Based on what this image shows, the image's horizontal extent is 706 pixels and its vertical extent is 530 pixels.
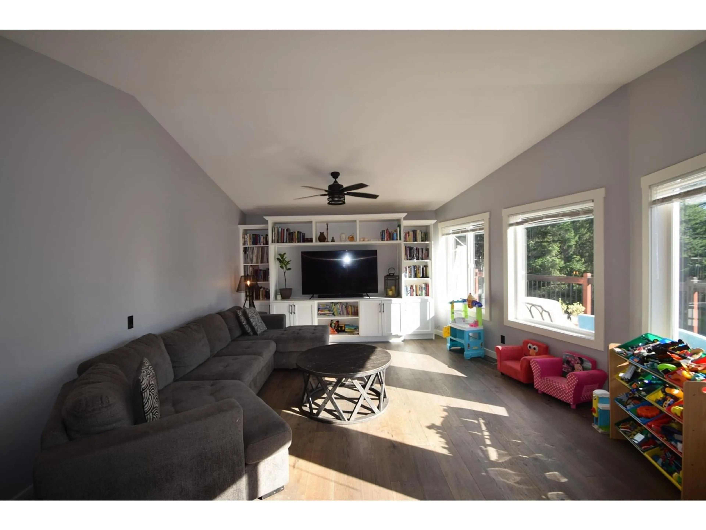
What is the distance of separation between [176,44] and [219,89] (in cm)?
62

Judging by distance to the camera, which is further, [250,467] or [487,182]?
[487,182]

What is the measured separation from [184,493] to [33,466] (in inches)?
23.6

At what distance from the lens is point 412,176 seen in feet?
15.1

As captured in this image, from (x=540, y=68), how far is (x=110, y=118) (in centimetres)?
318

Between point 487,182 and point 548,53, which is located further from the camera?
point 487,182

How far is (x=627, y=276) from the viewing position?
281cm

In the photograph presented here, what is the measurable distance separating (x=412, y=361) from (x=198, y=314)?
9.13 feet

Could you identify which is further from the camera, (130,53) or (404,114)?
(404,114)

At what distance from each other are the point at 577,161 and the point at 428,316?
10.4 ft

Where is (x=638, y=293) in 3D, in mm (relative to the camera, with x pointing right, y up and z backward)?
(2318, -229, -2680)

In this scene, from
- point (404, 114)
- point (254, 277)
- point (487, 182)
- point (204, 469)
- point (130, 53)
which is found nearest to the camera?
point (204, 469)

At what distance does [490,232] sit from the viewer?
4.53 meters

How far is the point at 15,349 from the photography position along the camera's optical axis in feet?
5.95

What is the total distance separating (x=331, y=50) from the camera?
2041 mm

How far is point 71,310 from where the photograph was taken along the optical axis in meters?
2.18

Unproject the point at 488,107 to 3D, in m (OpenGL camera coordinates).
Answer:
(1.26, 1.46, -3.07)

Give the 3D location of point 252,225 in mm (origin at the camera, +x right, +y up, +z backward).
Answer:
(-1682, 656, -5516)

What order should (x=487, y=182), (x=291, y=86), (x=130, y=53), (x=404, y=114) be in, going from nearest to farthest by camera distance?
(x=130, y=53) → (x=291, y=86) → (x=404, y=114) → (x=487, y=182)

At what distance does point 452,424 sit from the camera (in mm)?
2682

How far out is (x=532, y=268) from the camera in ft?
13.1

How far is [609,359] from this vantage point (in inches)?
96.7

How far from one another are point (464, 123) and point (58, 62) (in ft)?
10.7
